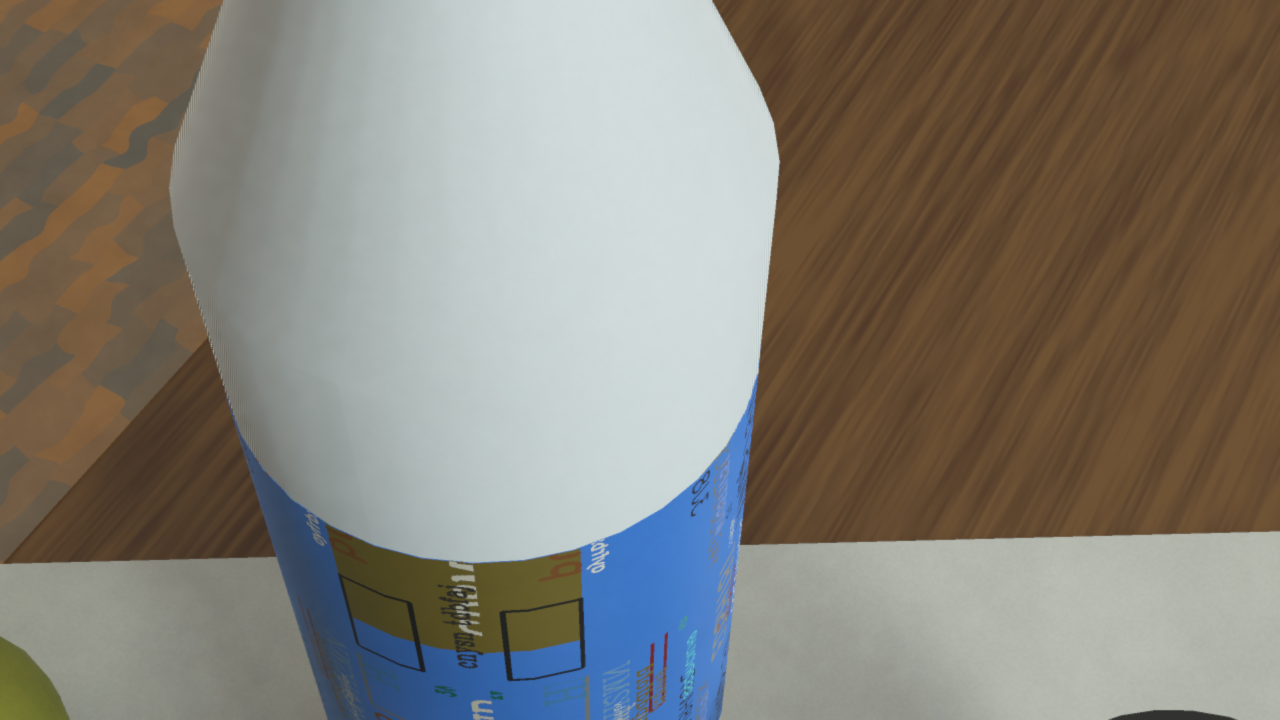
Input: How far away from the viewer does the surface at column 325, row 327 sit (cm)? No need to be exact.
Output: Approx. 20 centimetres
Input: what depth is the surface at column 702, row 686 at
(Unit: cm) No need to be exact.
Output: Approx. 30 centimetres
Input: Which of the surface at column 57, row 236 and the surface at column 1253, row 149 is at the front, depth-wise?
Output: The surface at column 1253, row 149
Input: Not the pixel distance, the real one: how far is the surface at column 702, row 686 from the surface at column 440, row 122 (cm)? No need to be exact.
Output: Approx. 14 centimetres
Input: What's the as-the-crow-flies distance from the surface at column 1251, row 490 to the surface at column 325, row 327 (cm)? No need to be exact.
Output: Approx. 28 centimetres
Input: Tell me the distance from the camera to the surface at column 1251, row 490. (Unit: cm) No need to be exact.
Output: Approx. 41 centimetres
